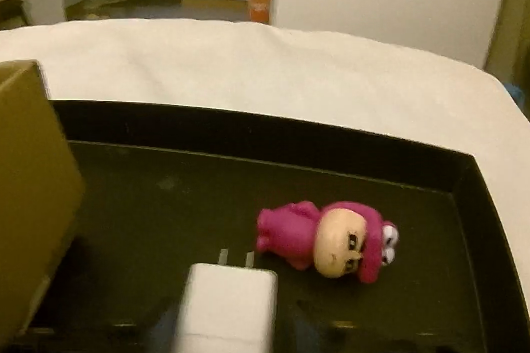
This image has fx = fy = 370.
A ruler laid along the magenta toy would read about 6.2 cm.
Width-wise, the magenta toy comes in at 3.1 cm.
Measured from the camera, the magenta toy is 14.8 cm away.
